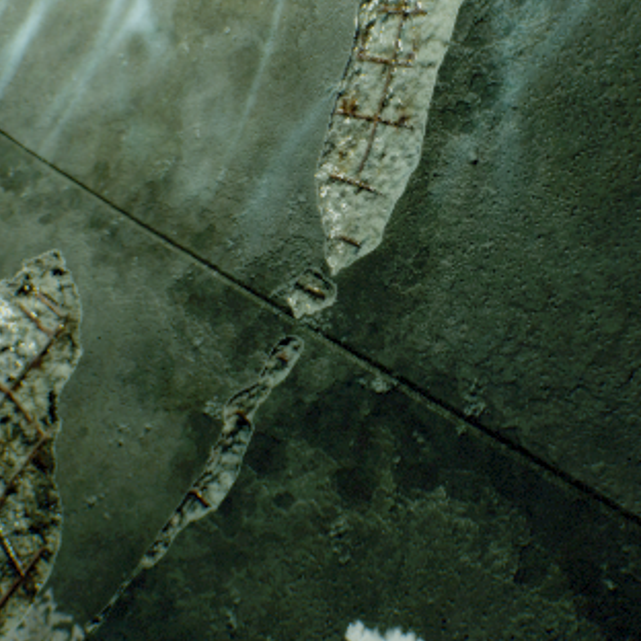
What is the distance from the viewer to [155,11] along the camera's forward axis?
2490mm

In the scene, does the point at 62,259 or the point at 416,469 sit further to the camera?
the point at 62,259

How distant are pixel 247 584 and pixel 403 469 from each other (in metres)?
0.44

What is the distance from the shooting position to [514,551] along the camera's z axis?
4.25 feet

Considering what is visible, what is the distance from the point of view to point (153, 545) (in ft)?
6.01

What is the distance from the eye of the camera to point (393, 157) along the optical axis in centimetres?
171

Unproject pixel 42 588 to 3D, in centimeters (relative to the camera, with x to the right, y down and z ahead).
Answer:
(-70, 66, 196)

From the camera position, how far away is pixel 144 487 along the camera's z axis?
1928 millimetres

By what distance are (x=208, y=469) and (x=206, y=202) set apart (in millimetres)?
864

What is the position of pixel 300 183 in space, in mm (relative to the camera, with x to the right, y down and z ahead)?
(-53, -414, 1947)

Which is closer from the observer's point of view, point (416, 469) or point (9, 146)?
point (416, 469)

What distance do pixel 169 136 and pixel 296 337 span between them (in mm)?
1053

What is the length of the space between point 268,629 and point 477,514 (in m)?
0.52

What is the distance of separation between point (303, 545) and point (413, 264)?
2.24 ft

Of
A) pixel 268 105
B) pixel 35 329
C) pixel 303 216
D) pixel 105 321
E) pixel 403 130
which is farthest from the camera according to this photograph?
pixel 35 329

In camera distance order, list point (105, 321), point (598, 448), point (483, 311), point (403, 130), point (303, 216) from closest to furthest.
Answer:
1. point (598, 448)
2. point (483, 311)
3. point (403, 130)
4. point (303, 216)
5. point (105, 321)

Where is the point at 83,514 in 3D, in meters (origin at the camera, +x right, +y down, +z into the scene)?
(-0.62, 0.50, 2.00)

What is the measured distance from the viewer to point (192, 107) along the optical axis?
92.9 inches

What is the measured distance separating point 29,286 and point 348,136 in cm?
140

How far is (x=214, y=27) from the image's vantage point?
228 centimetres

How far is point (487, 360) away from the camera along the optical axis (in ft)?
4.71

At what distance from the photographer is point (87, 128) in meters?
2.70

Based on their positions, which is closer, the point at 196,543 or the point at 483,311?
the point at 483,311
